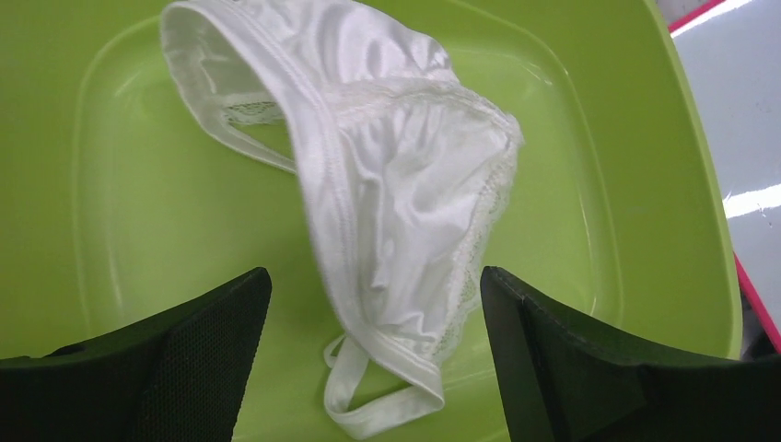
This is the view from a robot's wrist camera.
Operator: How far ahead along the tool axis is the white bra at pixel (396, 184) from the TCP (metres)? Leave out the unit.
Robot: 0.053
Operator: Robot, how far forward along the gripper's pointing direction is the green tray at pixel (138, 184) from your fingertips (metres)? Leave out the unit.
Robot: 0.071
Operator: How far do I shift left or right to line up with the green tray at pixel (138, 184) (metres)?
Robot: 0.127 to the left
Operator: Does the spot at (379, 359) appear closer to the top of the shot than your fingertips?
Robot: no
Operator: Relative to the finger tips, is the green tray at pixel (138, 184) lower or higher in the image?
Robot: higher
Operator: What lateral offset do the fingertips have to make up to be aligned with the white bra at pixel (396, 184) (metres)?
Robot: 0.009 to the right
